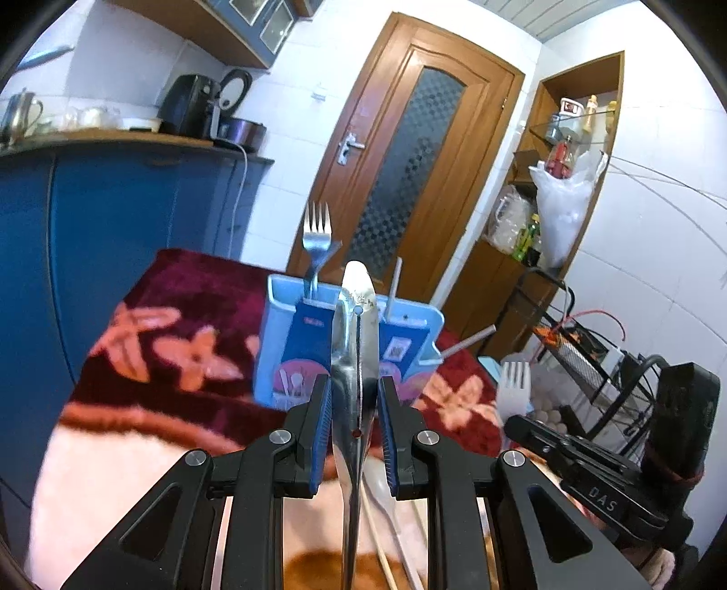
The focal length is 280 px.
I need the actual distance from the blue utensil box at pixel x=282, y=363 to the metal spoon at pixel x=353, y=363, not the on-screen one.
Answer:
12.4 cm
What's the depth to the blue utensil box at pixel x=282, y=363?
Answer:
22.6 cm
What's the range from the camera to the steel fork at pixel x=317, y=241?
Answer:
24.9 cm
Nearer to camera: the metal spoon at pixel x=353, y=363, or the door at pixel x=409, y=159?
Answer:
the metal spoon
